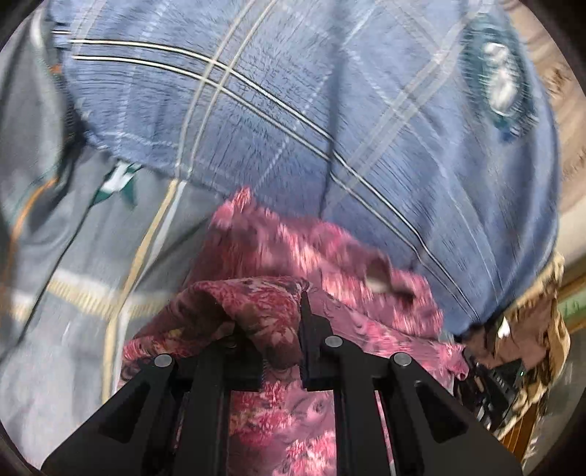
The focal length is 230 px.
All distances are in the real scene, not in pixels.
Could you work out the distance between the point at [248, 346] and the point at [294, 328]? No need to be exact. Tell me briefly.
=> Roughly 2 centimetres.
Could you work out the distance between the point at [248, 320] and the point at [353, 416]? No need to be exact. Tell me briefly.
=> Roughly 5 centimetres.
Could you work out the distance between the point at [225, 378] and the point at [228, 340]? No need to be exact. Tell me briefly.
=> Roughly 2 centimetres.
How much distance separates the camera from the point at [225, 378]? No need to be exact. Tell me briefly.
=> Somewhere near 6 centimetres.
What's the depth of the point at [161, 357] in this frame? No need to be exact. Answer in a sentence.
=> It's about 6 centimetres away.
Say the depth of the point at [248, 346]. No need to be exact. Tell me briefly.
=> Roughly 8 centimetres.
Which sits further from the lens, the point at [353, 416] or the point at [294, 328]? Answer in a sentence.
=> My answer is the point at [294, 328].
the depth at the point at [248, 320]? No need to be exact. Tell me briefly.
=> Around 8 centimetres.
